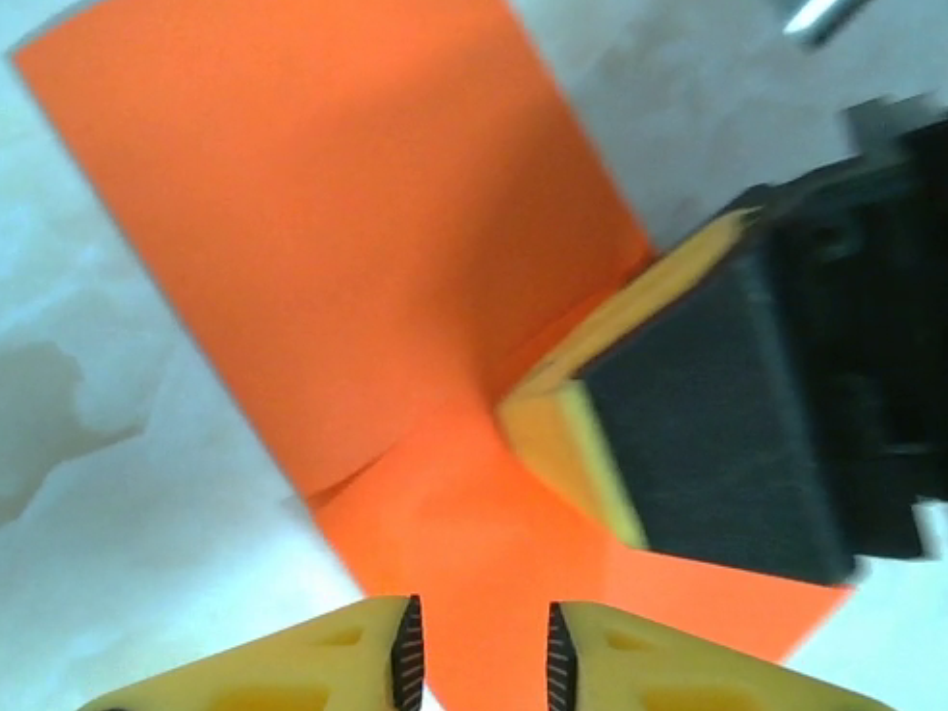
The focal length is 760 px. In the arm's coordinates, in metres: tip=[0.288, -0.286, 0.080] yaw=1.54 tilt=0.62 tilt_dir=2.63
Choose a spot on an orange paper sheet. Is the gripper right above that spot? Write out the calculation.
Orange paper sheet: pixel (315, 116)
Spot straight below the gripper: (382, 550)
Gap right in the image ≈ -0.017 m
Gap up in the image ≈ 0.091 m
Image right, in the arm's axes = (cos(yaw), sin(yaw)) = (cos(1.54), sin(1.54)) = (0.031, 1.000)
Image up, in the arm's axes = (-sin(yaw), cos(yaw)) = (-1.000, 0.031)
Move = gap right · image right + gap up · image up = -0.017 · (0.031, 1.000) + 0.091 · (-1.000, 0.031) = (-0.092, -0.014) m
Goal = tip + move = (0.288, -0.286) + (-0.092, -0.014) = (0.196, -0.300) m
Distance to move = √((-0.092)² + (-0.014)²) = 0.093 m
Lined up (within 0.02 m)? 0.093 ≥ 0.02, so no
